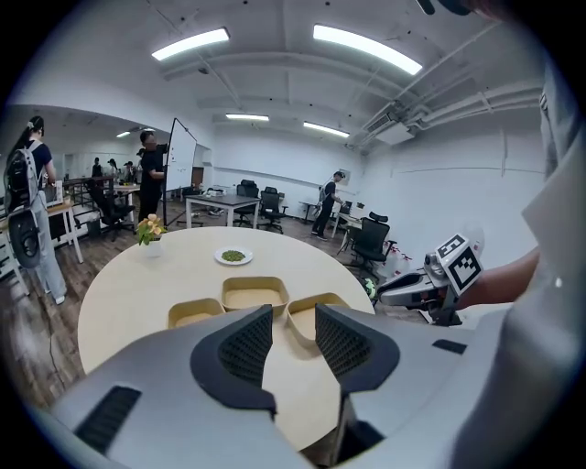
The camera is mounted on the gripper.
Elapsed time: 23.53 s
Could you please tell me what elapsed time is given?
The elapsed time given is 23.53 seconds.

Tell me the distance from the viewpoint to the containers at (255,294). Use a full sentence.
The containers at (255,294) have a depth from the camera of 1.2 feet.

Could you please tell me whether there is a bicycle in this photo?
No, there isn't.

If I drew a straight line from the spot at pixel (410,188) to the containers at (255,294), how long would it be? Use a full sentence.
The spot at pixel (410,188) and the containers at (255,294) sit about 11.5 feet from each other.

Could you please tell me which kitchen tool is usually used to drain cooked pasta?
A colander.

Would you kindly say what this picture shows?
A gripper reaches over a round, pale table that holds empty tan trays, a white plate of something green and some flowers, in a room with several people.

Tell me how far it is between the spot at pixel (198,224) and the spot at pixel (247,181). Use a full sentence.
Between the spot at pixel (198,224) and the spot at pixel (247,181), the distance is 5.4 feet.

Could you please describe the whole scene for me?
This is a wide-angle view of a bright indoor workspace with white walls, ceiling lights, desks and black office chairs. In the foreground, a gripper's jaws are over a round table with tan trays, a plate and flowers, and another device with black-and-white square markers is on the right. A few people are standing around the room in the background.

Depth of the spot at pixel (247,181) from the viewer? Tell me briefly.
The depth of the spot at pixel (247,181) is 11.2 feet.

